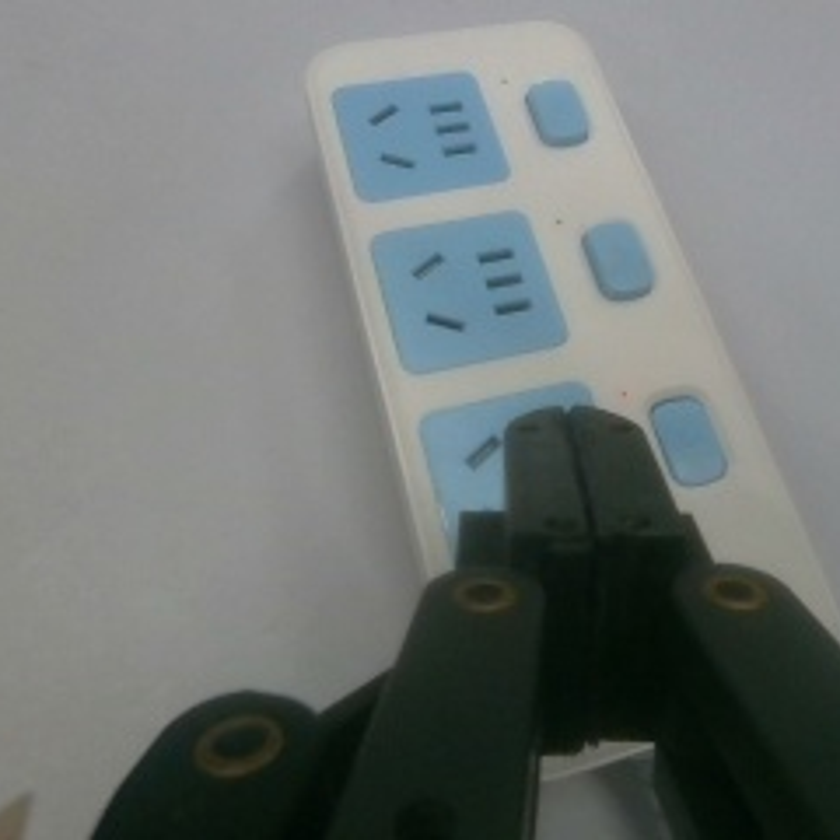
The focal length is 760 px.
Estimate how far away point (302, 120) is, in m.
0.20
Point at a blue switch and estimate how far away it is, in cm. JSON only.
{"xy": [694, 453], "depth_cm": 14.5}
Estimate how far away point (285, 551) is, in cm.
16.0
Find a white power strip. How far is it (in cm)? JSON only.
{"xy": [530, 299], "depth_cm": 15.5}
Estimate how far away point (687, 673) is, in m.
0.07
